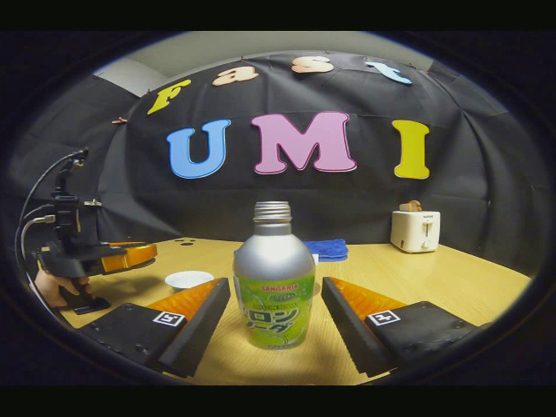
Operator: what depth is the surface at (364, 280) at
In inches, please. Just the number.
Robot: 12.8
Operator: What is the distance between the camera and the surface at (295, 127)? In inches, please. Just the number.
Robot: 24.1
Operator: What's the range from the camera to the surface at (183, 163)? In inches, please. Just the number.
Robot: 25.9
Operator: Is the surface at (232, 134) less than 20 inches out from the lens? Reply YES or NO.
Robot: NO
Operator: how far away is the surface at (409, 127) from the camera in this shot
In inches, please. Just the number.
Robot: 19.5
